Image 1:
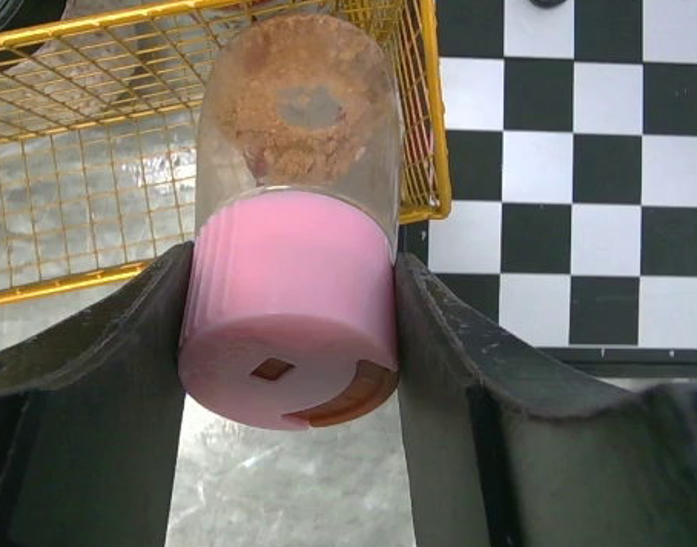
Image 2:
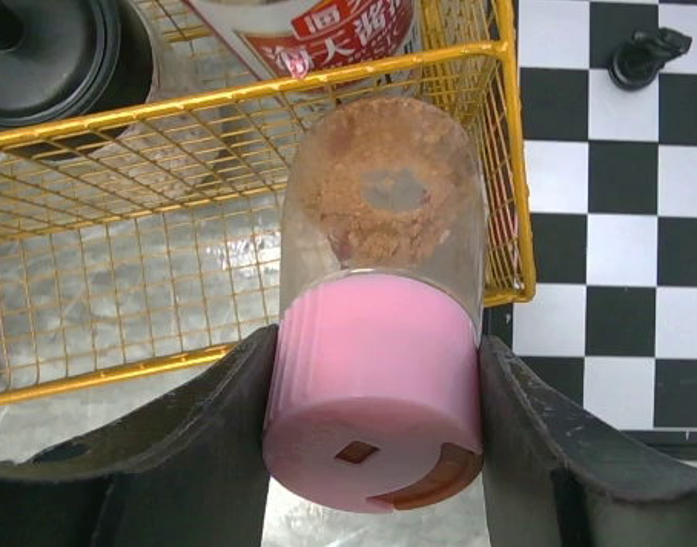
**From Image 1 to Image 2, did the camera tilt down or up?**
up

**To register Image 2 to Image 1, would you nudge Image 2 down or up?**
up

